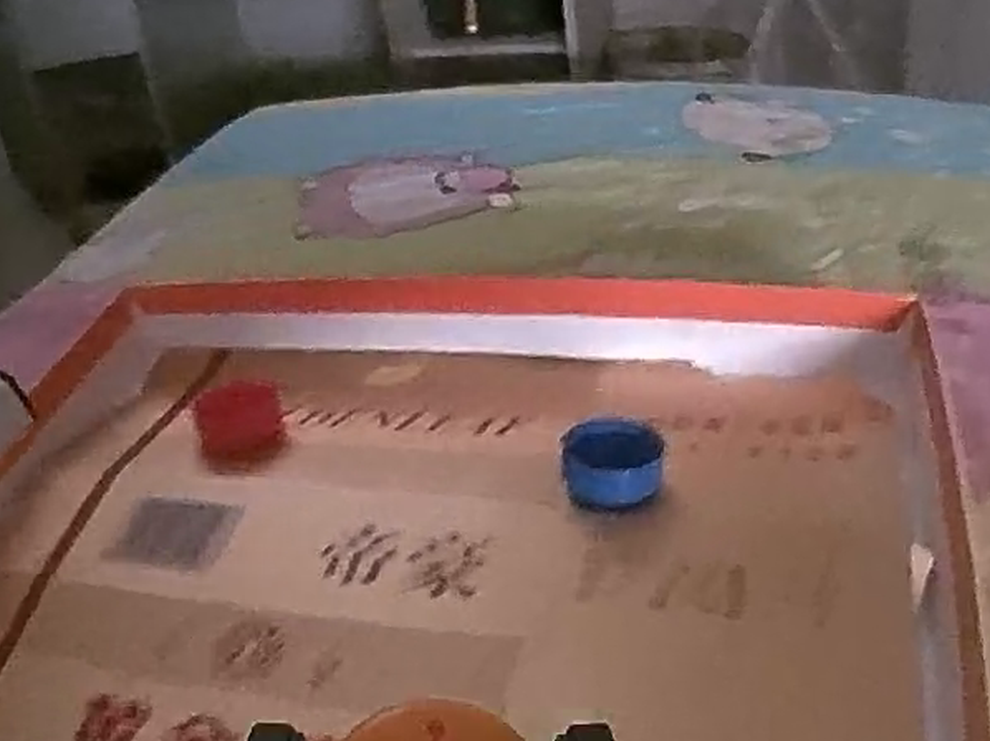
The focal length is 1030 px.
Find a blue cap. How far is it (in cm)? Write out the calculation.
Position in the image: (608, 457)
Edge pixels: (562, 463), (663, 463)
Span in pixels = 663 − 562 = 101 px
Real span ≈ 2.8 cm
Distance = focal length × real span ÷ span in pixels = 1030 × 2.8 ÷ 101 = 28.6 cm
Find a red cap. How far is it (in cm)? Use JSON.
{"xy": [240, 412], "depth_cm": 33.6}
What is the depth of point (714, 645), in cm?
24.7
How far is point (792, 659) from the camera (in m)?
0.240
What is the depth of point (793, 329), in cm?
32.2
